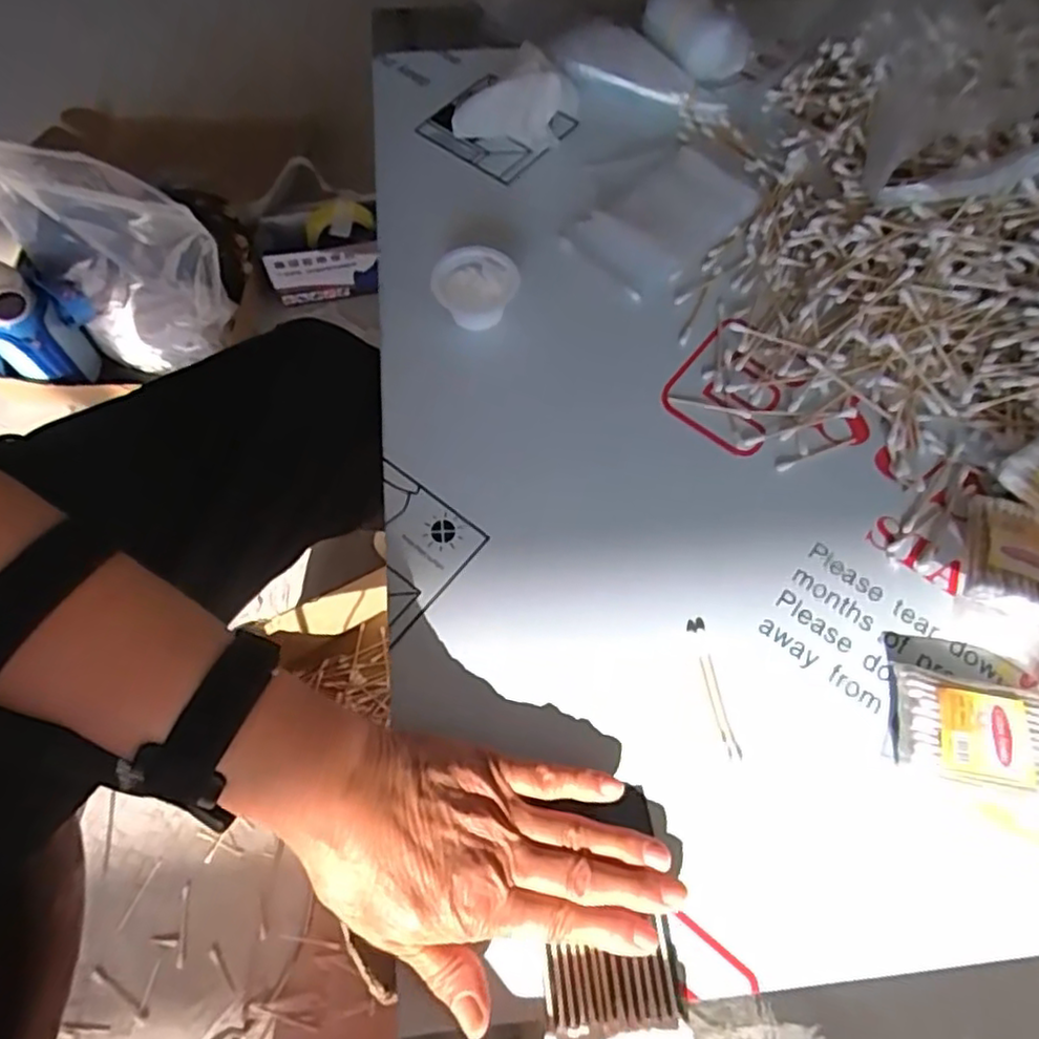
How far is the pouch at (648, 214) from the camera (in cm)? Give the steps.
Edges: (608, 272), (716, 163)
Actual size ~ 10.9 cm
Size in pixels = sqrt((716 - 608)**2 + (272 - 163)**2) = 153 px
Focal length ~ 680 px
Distance = focal length * actual size / size in pixels = 680 * 10.9 / 153 = 48.4 cm
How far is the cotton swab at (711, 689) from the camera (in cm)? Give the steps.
Edges: (693, 618), (735, 761)
Actual size ~ 7.8 cm
Size in pixels = sqrt((735 - 693)**2 + (761 - 618)**2) = 149 px
Distance = focal length * actual size / size in pixels = 680 * 7.8 / 149 = 35.6 cm
